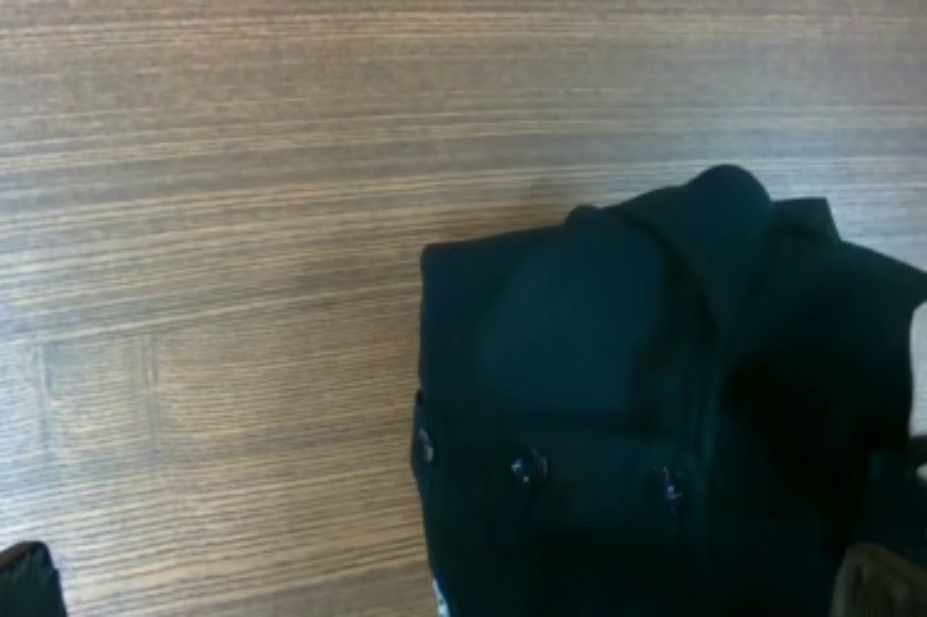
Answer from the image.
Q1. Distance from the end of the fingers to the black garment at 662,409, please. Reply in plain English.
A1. The black garment at 662,409 sits 17.6 cm from the gripper's fingertips.

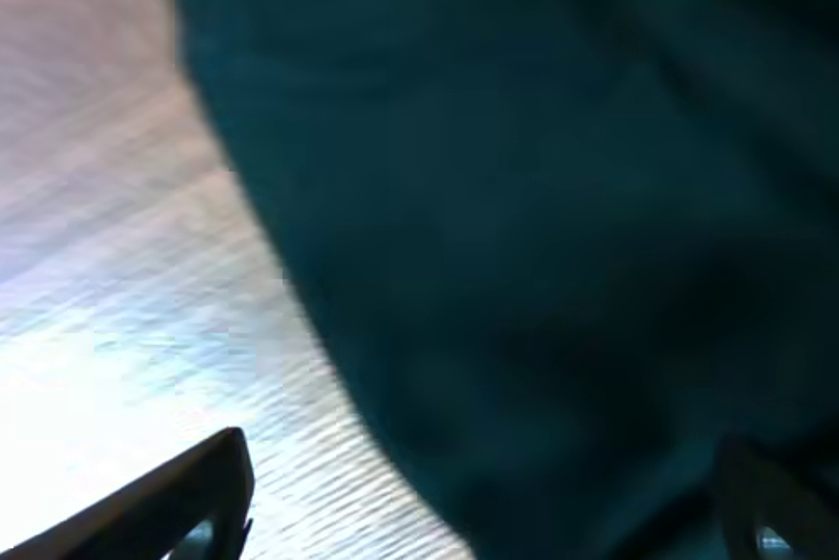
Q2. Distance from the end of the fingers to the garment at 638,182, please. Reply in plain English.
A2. The garment at 638,182 sits 7.3 cm from the gripper's fingertips.

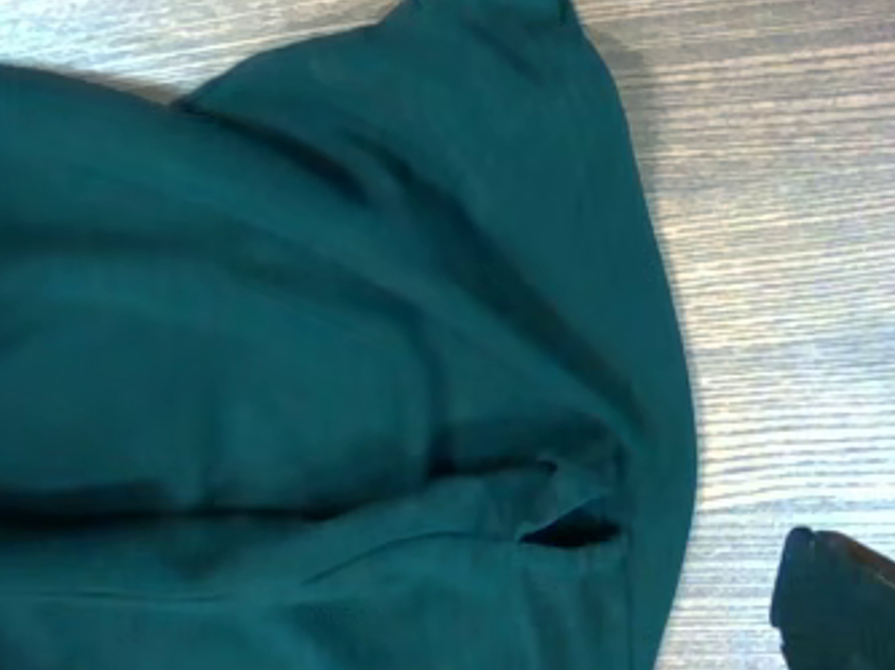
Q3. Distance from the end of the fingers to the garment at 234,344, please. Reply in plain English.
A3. The garment at 234,344 sits 21.0 cm from the gripper's fingertips.

